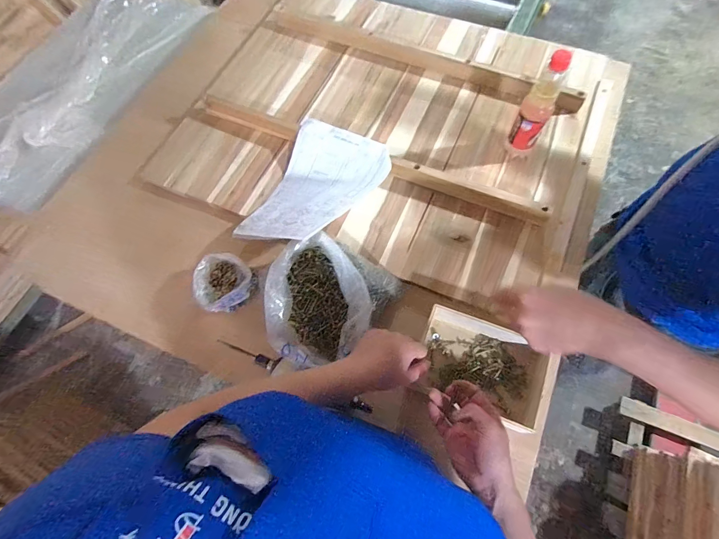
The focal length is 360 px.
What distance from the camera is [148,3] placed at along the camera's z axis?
1.112 m

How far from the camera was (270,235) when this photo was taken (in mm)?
603

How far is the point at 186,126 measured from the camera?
80.3cm

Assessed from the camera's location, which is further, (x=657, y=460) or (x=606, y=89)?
(x=657, y=460)

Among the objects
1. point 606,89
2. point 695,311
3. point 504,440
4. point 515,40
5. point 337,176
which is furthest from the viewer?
point 515,40

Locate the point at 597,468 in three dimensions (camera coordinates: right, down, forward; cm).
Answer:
(78.6, 65.8, 115.7)

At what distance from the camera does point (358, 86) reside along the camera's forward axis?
0.841 metres

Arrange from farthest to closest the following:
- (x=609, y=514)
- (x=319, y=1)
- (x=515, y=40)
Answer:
(x=609, y=514)
(x=319, y=1)
(x=515, y=40)

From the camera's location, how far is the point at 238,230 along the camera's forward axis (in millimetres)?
674

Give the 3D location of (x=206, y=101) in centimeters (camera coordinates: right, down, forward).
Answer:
(-33.2, -36.5, 79.6)

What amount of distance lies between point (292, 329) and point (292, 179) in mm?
322

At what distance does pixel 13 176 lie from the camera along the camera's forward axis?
0.841 meters

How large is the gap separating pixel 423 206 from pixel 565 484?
3.699 feet

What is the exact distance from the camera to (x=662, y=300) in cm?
57.0

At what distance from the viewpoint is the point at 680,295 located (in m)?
0.545

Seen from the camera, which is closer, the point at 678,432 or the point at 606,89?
the point at 606,89

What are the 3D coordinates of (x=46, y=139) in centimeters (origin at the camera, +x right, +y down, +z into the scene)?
(-74.7, -31.0, 88.6)

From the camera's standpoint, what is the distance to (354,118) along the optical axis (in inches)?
31.73

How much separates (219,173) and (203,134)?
0.354 feet

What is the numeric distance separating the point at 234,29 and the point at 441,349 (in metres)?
1.021

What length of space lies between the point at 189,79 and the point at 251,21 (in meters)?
0.262

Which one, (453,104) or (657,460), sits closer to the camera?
(453,104)

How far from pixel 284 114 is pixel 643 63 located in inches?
86.93
